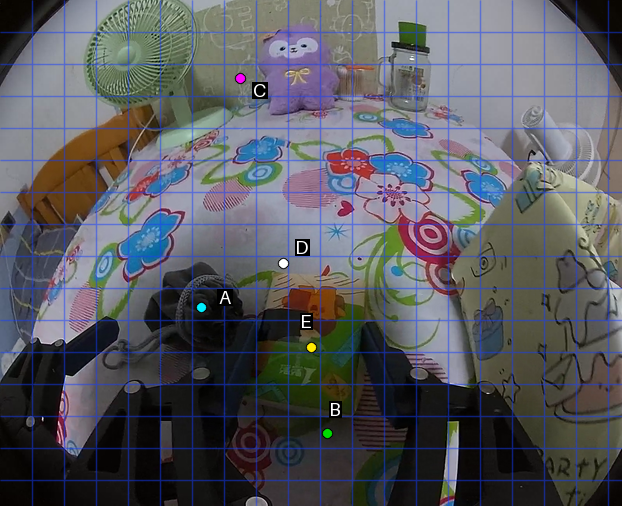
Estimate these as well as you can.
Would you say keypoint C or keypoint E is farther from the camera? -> keypoint C
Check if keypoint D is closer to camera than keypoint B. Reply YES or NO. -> NO
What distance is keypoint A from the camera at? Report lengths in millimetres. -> ~109 millimeters
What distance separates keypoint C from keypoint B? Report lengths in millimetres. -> ~615 millimeters
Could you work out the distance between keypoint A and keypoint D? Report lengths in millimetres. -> ~71 millimeters
